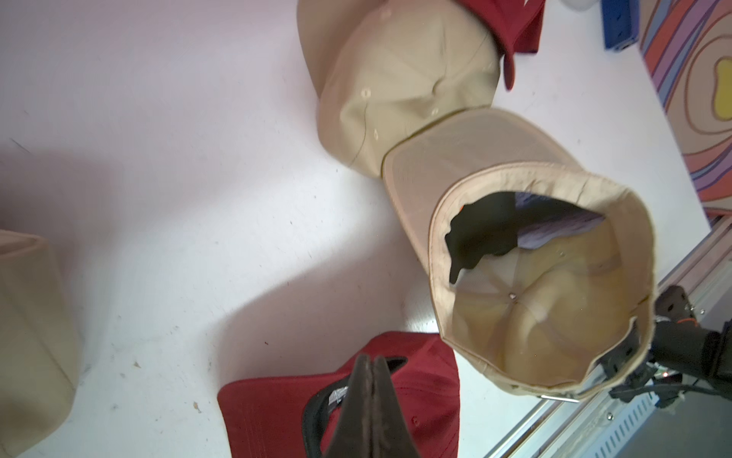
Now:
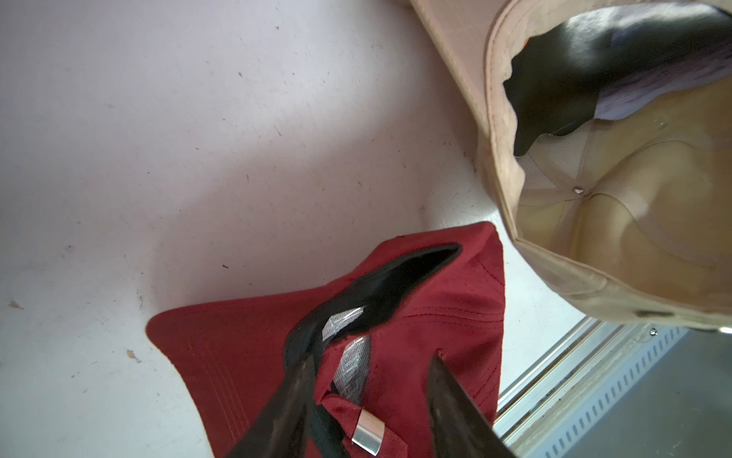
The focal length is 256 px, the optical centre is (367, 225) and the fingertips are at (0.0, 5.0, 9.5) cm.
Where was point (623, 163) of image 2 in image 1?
[538, 279]
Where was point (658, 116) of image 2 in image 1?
[559, 249]
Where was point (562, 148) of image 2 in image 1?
[502, 264]
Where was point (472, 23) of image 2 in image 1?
[424, 207]
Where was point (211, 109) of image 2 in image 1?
[272, 243]
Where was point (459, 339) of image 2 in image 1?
[428, 409]
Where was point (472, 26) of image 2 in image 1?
[424, 209]
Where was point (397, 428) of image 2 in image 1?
out of view
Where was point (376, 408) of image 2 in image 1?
out of view
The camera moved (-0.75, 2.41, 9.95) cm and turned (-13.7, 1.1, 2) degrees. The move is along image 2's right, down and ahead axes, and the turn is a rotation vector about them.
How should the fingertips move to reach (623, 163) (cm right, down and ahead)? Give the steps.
Match in image 1: (538, 279)
Lens distortion: small
With the camera's turn undone = (538, 279) rotated by (13.7, -1.1, -2) degrees = (529, 211)
Parallax in x = 529 − 623 = -94 px
Pixels from centre = 529 − 367 = 162 px
Depth = (focal length × move right − pixels from centre × move ahead) ÷ parallax = (256 × (-0.75) − 162 × 9.95) ÷ (-94) = (-192 − 1611.9) ÷ (-94) = -1803.9 ÷ (-94) = 19.2 cm
Right of the camera ≈ 19.3 cm
Down from the camera ≈ -4.3 cm
Offset = (right, down, depth) − fingertips = (19.3, -4.3, 19.2) − (0.0, 5.0, 9.5) = (19.3, -9.3, 9.7) cm
Between the fingers? no
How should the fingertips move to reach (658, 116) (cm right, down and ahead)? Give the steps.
Match in image 1: (559, 249)
Lens distortion: small
With the camera's turn undone = (559, 249) rotated by (13.7, -1.1, -2) degrees = (553, 181)
Parallax in x = 553 − 658 = -105 px
Pixels from centre = 553 − 367 = 186 px
Depth = (focal length × move right − pixels from centre × move ahead) ÷ parallax = (256 × (-0.75) − 186 × 9.95) ÷ (-105) = (-192 − 1850.7) ÷ (-105) = -2042.7 ÷ (-105) = 19.5 cm
Right of the camera ≈ 22.2 cm
Down from the camera ≈ -7.7 cm
Offset = (right, down, depth) − fingertips = (22.2, -7.7, 19.5) − (0.0, 5.0, 9.5) = (22.2, -12.7, 10.0) cm
Between the fingers? no
